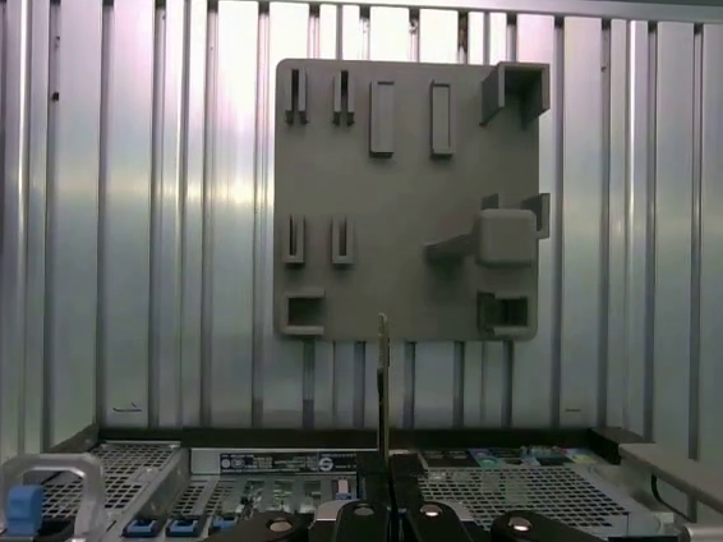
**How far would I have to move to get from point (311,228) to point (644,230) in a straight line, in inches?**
around 10.7 in

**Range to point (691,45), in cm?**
around 42.4 cm

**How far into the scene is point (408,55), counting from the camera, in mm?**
around 406 mm

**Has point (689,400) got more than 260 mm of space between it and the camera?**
yes

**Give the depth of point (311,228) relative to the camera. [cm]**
around 38.9 cm

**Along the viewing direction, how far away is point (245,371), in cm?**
around 38.8 cm

